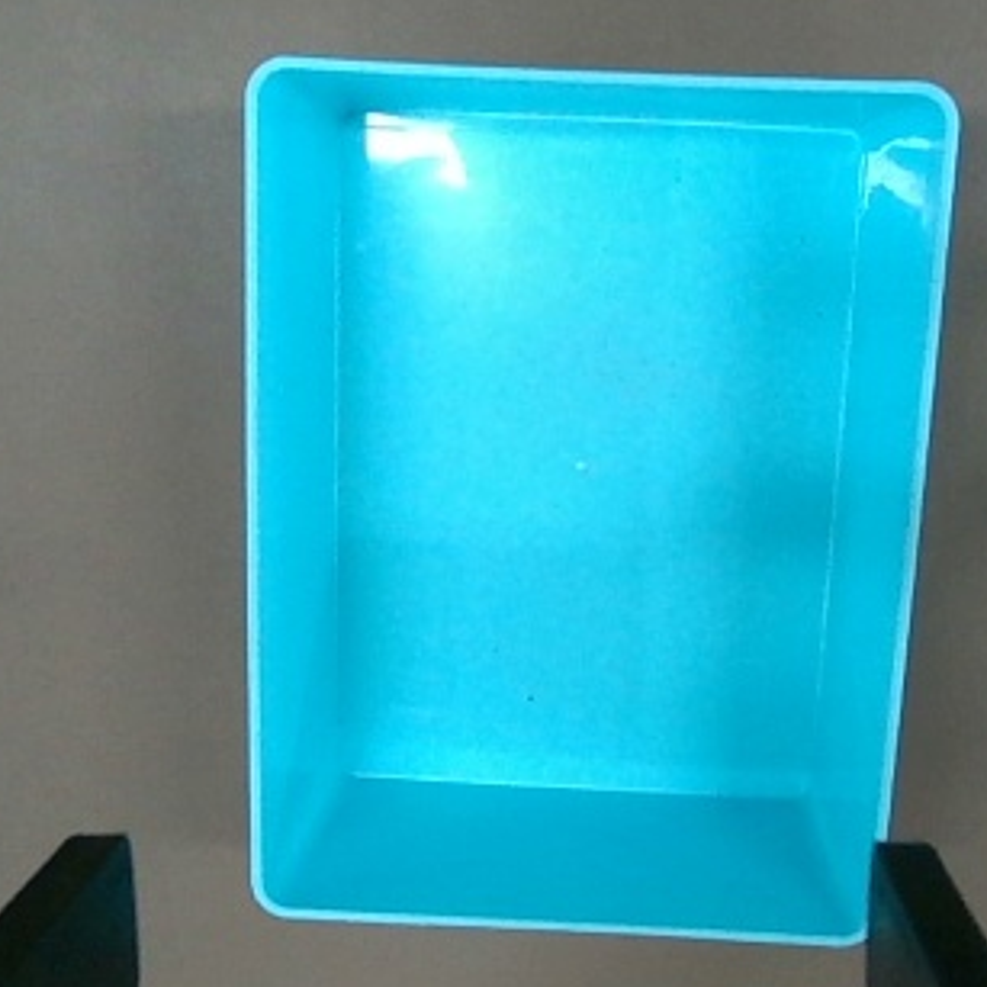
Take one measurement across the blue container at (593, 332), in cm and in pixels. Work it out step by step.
Physical size ≈ 24.1 cm
Edge pixels: (251, 487), (916, 515)
Apparent size = √((916 − 251)² + (515 − 487)²) = 666 px
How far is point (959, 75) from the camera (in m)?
0.512
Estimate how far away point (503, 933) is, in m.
0.588
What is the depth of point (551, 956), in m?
0.590
